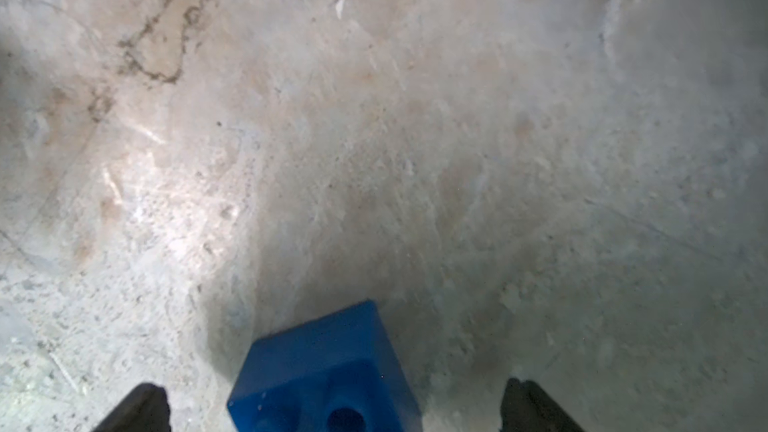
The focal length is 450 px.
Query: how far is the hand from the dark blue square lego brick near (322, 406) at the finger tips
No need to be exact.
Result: roughly 0.01 metres
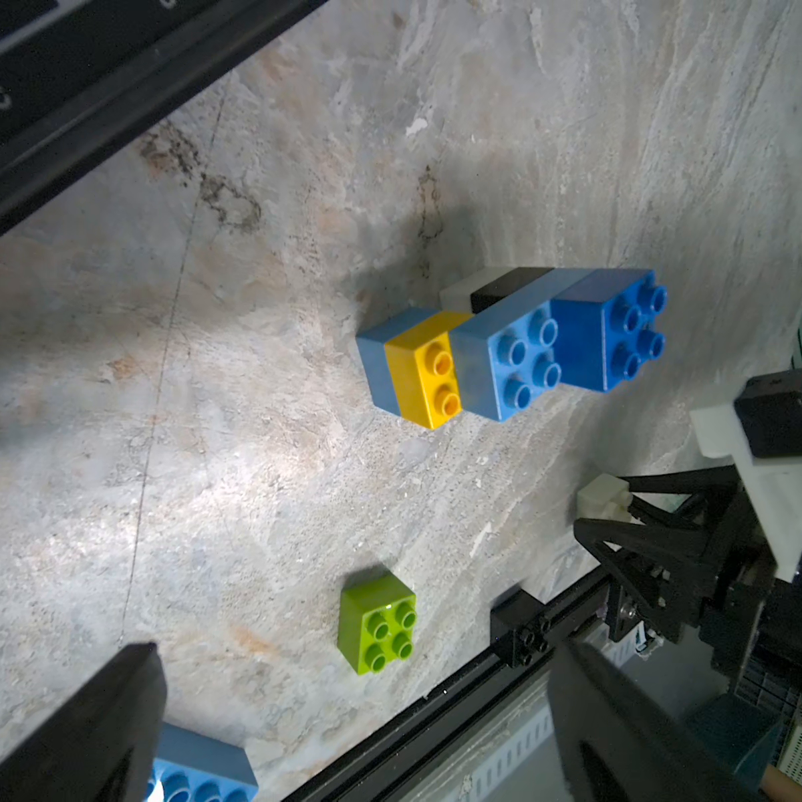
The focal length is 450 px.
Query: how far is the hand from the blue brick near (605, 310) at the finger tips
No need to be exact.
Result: roughly 0.13 metres
